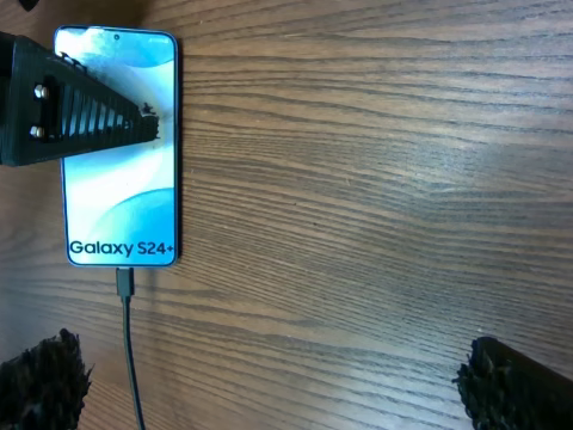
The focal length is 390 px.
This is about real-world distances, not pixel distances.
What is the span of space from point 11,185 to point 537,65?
0.446m

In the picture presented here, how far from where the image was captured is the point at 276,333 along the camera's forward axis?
0.821 feet

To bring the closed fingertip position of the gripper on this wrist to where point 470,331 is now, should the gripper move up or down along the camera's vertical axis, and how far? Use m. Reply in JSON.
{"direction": "down", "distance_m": 0.023}

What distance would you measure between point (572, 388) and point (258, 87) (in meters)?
0.206

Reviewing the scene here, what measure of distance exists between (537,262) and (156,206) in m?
0.224

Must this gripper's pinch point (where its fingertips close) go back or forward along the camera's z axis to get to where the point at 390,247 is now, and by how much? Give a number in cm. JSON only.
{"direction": "forward", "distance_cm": 11.1}

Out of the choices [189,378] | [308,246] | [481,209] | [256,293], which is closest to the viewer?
[481,209]

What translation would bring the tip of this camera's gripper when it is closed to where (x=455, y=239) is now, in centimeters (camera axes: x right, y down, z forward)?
(8.4, -2.2, 9.5)

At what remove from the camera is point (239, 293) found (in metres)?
0.260

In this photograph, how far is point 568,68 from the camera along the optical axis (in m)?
0.160

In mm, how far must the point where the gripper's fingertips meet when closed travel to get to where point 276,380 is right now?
177

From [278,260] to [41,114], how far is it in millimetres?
152

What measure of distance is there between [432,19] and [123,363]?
34.0 cm

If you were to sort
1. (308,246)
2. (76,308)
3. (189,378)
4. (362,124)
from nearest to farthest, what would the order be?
(362,124) → (308,246) → (189,378) → (76,308)

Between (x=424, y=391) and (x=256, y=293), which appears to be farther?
(x=256, y=293)

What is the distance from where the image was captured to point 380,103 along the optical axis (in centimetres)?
19.8

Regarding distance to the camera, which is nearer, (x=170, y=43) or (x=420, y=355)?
(x=420, y=355)

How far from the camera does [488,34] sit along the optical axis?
17.1 centimetres

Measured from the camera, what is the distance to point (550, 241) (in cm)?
17.1

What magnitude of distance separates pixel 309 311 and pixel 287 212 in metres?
0.062

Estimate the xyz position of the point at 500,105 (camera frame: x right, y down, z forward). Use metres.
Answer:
(0.096, -0.049, 0.173)

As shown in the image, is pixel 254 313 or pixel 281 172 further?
pixel 254 313

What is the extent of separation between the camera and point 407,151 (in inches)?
7.68

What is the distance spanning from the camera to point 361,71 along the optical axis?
0.658 feet

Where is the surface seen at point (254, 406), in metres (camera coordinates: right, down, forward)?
(-0.022, 0.133, 0.267)

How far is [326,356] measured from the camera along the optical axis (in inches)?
9.24

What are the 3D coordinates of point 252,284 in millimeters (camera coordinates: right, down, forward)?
(-22, 46, 254)
